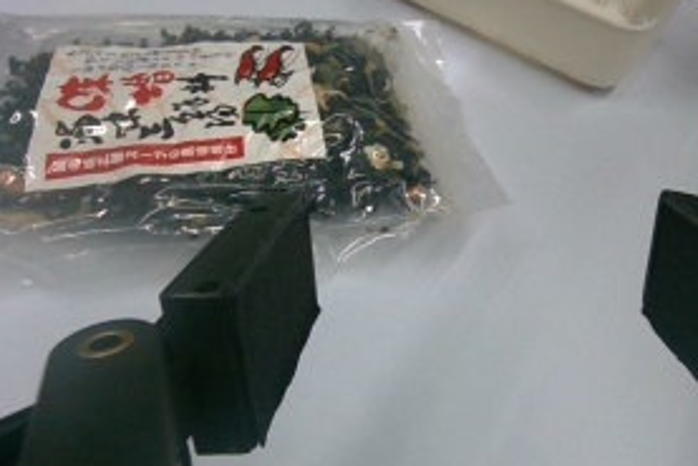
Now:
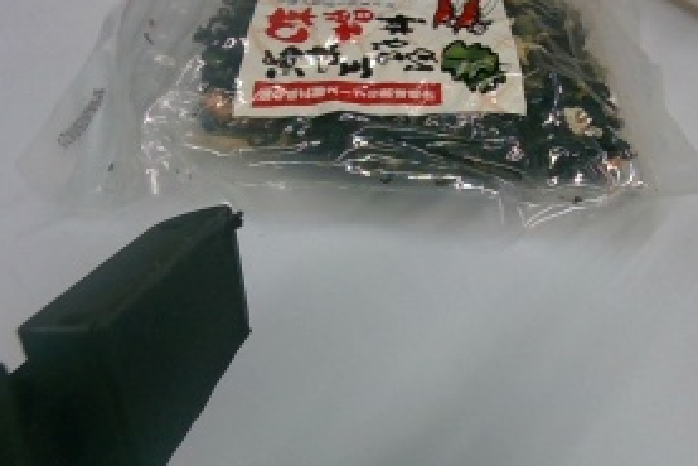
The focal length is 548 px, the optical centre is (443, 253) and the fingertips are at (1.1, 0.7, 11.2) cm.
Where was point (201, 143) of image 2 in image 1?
out of view
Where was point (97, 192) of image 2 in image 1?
out of view
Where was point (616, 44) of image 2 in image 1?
[417, 82]
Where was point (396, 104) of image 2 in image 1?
[198, 161]
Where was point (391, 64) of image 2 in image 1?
[192, 122]
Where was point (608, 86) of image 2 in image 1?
[408, 122]
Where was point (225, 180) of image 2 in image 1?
[20, 258]
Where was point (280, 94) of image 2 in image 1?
[76, 164]
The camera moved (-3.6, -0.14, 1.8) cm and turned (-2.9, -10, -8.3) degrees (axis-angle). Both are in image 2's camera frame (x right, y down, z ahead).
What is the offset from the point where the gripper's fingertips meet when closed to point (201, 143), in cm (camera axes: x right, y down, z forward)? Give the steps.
Match in image 1: out of view, so can't triangulate
Depth ~ 21.3 cm
Right of the camera = (x - centre x) * depth / focal length = (201 - 443) * 21.3 / 548 = -9.4 cm
Down from the camera = (y - centre y) * depth / focal length = (143 - 253) * 21.3 / 548 = -4.3 cm
Offset = (right, down, depth) - fingertips = (-9.4, -4.3, 21.3) - (1.1, 0.7, 11.2) = (-10.5, -5.0, 10.1) cm
If I closed now, would that point be between the fingertips? no
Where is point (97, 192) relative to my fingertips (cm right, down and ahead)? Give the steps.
Match in image 1: out of view, so can't triangulate
Depth ~ 20.9 cm
Right of the camera ~ -13.4 cm
Down from the camera ~ -2.3 cm
Offset = (right, down, depth) - fingertips = (-13.4, -2.3, 20.9) - (1.1, 0.7, 11.2) = (-14.5, -3.0, 9.7) cm
If I closed now, would that point be between the fingertips? no
